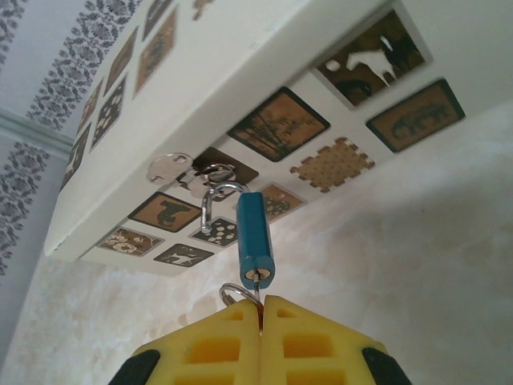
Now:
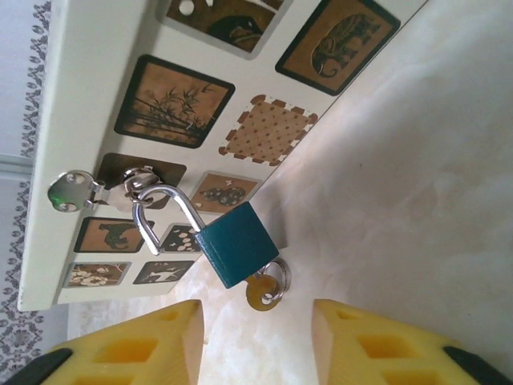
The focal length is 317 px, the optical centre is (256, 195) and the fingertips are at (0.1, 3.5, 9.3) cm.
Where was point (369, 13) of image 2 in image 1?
[448, 105]
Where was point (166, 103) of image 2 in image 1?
[276, 123]
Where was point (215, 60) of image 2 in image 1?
[330, 102]
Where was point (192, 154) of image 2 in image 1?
[269, 165]
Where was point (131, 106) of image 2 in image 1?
[251, 118]
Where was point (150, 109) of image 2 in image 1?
[262, 124]
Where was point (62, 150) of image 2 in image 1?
[184, 136]
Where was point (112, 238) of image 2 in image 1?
[164, 215]
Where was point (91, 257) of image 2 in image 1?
[137, 226]
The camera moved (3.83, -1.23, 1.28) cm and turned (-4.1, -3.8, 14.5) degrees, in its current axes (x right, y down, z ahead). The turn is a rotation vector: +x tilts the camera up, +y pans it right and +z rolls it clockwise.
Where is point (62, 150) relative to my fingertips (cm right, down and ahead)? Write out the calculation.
Same point in image 1: (184, 136)
Lens distortion: small
With the camera's turn undone = (184, 136) rotated by (4.1, 3.8, -14.5) degrees = (190, 131)
Shift in x = 190 - 62 = 128 px
Pixels from centre = 190 - 256 = -66 px
Depth = (focal length * move right - pixels from centre * move ahead) / shift = (317 * 3.83 - (-66) * 1.28) / 128 = (1214.11 - (-84.48)) / 128 = 1298.59 / 128 = 10.1 cm
Right of the camera = (x - centre x) * depth / focal length = (62 - 256) * 10.1 / 317 = -6.2 cm
Down from the camera = (y - centre y) * depth / focal length = (150 - 195) * 10.1 / 317 = -1.4 cm
From the fingertips = (right, down, depth) - fingertips = (-6.2, -1.4, 10.1) - (0.1, 3.5, 9.3) = (-6.3, -4.9, 0.8) cm
Between the fingers? no
